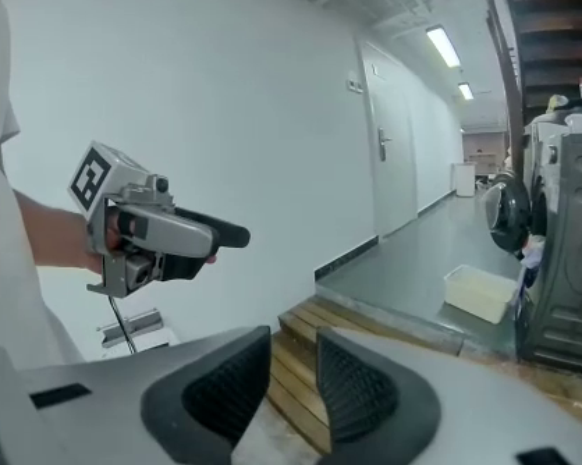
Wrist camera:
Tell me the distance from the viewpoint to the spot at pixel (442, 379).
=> About 6.3 cm.
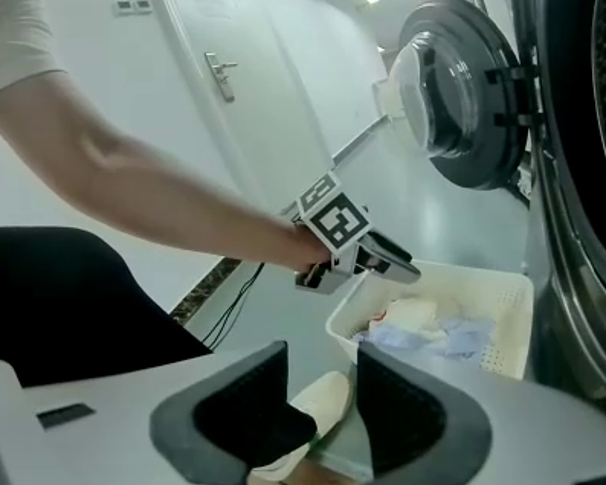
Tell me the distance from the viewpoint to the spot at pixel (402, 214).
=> About 102.1 cm.
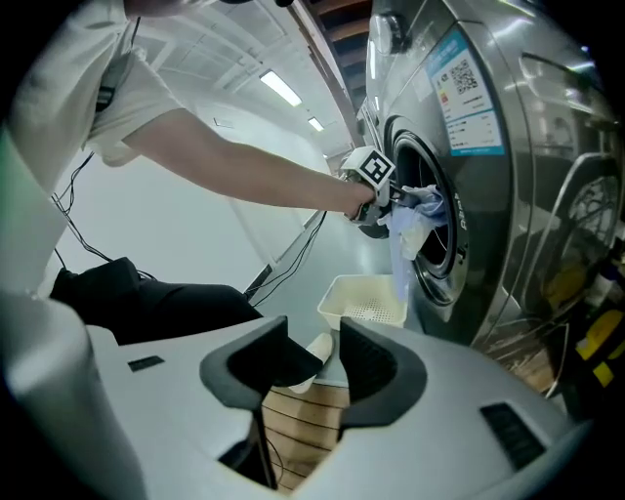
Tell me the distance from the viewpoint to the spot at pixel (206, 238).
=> About 100.3 cm.
